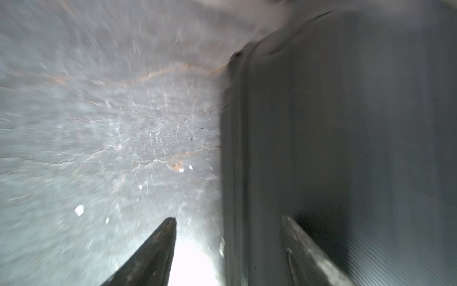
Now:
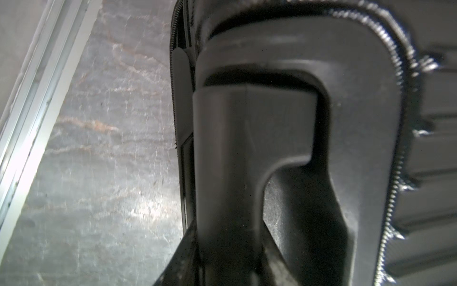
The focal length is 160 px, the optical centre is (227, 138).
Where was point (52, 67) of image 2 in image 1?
out of view
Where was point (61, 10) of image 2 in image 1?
out of view
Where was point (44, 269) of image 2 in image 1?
out of view
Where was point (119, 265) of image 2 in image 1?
out of view
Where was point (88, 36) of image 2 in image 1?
out of view
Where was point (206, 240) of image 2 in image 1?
moved
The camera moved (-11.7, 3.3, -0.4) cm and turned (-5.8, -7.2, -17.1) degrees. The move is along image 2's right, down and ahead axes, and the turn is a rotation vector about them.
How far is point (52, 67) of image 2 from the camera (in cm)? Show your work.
In image 1: out of view, so can't triangulate
Estimated depth ≈ 19.8 cm
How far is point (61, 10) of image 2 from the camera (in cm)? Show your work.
In image 1: out of view, so can't triangulate
Estimated depth ≈ 20.0 cm
